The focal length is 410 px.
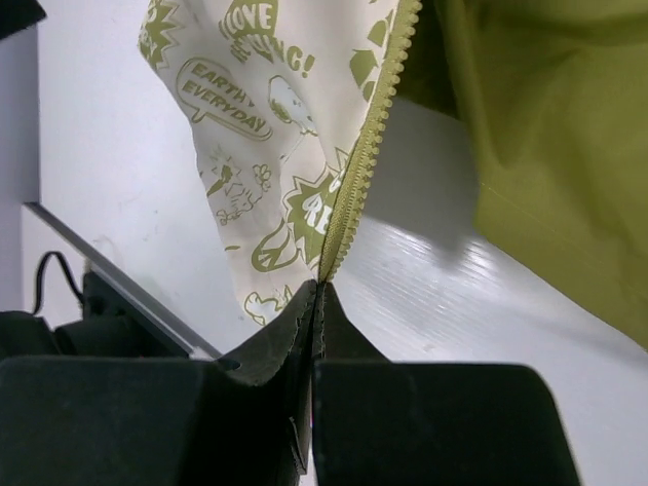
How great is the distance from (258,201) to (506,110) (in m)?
0.13

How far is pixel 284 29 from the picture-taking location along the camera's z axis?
0.15 meters

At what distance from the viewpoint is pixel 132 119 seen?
0.39 metres

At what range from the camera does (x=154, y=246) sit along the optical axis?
399 mm

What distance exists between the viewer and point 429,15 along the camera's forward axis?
0.19 m

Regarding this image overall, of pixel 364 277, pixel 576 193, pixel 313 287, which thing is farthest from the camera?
pixel 364 277

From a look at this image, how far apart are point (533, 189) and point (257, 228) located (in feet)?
0.42

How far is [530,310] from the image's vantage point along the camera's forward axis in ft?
0.63

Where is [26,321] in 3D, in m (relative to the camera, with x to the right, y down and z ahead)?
(-0.255, 0.067, 0.347)

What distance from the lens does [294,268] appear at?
0.16 meters

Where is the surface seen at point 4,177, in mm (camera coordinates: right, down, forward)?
(-431, -89, 548)

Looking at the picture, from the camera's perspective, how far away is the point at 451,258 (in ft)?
0.69

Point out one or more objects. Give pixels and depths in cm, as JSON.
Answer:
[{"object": "olive zipper tape", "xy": [371, 141], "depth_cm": 13.2}, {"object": "cream panel", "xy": [254, 89], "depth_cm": 19.7}]

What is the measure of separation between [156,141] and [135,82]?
63 millimetres

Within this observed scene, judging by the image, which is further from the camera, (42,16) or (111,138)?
(111,138)

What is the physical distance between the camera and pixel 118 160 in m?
0.42

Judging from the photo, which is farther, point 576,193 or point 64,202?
point 64,202
